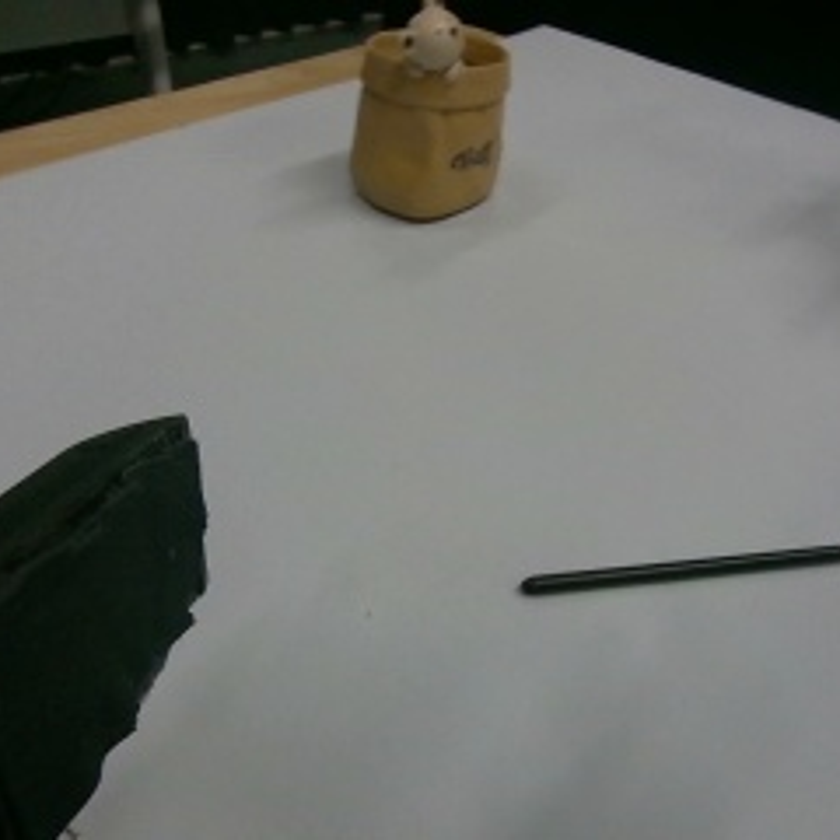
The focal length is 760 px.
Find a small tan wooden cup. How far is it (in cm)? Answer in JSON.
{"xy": [425, 148], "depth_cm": 37.4}
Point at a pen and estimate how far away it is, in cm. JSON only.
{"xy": [656, 572], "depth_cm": 24.0}
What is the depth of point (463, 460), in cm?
27.1
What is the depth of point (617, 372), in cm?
32.2
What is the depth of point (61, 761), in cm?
6.2
